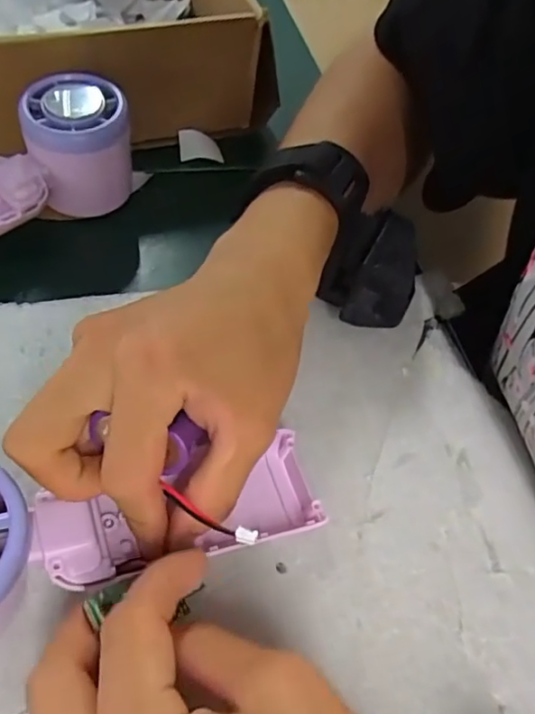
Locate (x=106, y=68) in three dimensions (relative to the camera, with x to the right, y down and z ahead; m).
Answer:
(-0.092, -0.159, 0.323)

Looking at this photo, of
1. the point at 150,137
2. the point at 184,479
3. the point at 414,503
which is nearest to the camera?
the point at 184,479

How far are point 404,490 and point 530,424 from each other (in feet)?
0.20

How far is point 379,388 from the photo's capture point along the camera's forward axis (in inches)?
10.97

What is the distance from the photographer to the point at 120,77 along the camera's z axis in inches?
13.06

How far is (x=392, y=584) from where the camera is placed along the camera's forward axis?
222 millimetres

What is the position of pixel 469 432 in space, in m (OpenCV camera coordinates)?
(0.090, 0.036, 0.269)

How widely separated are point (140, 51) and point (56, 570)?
279 millimetres

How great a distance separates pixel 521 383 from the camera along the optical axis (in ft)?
0.84

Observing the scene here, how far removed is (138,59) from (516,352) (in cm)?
25.5

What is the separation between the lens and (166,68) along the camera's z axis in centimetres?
34.0

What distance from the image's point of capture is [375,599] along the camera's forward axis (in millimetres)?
218

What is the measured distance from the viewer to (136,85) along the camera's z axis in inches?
13.42

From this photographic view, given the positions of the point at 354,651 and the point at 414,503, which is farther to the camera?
the point at 414,503

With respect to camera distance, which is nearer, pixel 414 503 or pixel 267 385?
pixel 267 385

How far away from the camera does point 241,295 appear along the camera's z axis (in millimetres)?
215

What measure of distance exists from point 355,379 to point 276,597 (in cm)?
11.0

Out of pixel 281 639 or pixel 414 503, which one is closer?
pixel 281 639

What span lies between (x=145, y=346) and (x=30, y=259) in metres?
0.16

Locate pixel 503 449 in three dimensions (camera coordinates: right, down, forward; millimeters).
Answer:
(104, 43, 265)

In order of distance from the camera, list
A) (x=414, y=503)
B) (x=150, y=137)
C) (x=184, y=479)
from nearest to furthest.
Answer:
(x=184, y=479), (x=414, y=503), (x=150, y=137)

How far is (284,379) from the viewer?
214mm

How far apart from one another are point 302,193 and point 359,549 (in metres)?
0.15
